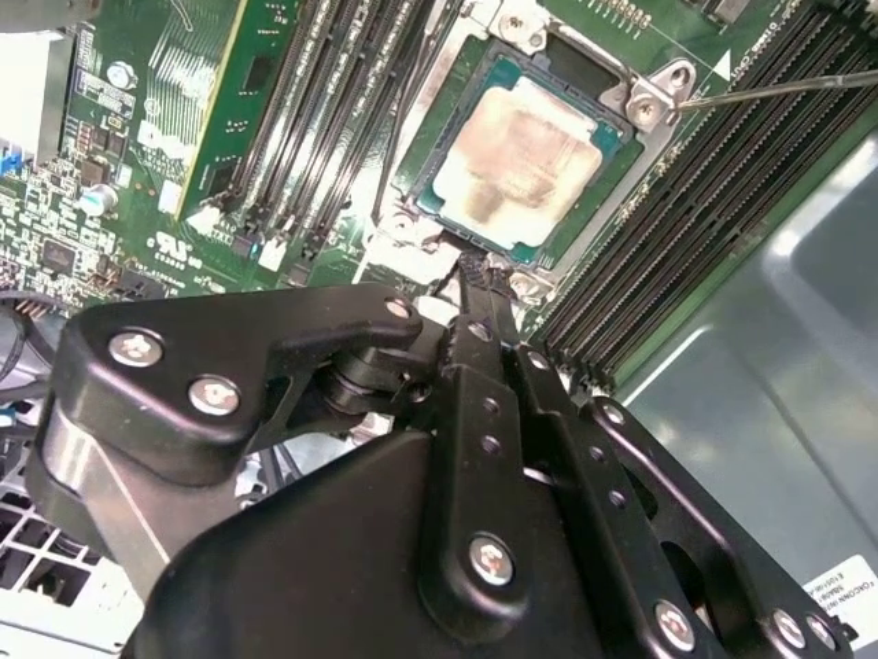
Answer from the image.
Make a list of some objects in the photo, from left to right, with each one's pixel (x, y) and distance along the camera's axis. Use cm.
- black cable: [37, 342]; 22.4 cm
- silver capacitor: [100, 199]; 18.3 cm
- silver capacitor: [122, 76]; 16.5 cm
- green motherboard: [206, 146]; 14.7 cm
- black cable: [272, 470]; 21.0 cm
- metal lever rod: [782, 88]; 12.7 cm

